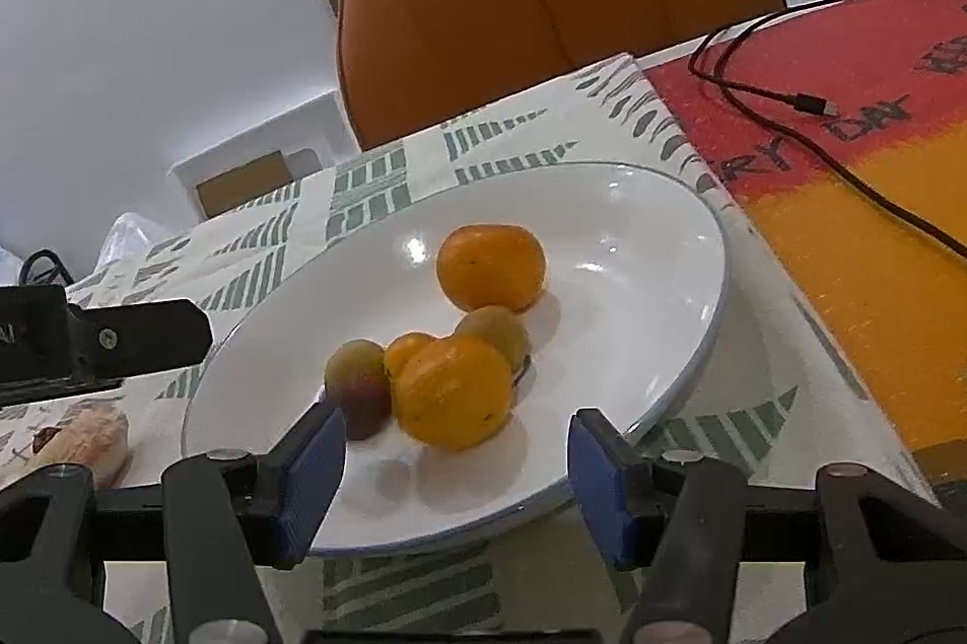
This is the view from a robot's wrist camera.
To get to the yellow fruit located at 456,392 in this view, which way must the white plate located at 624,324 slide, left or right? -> left
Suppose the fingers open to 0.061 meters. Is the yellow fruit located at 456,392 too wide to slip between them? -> no
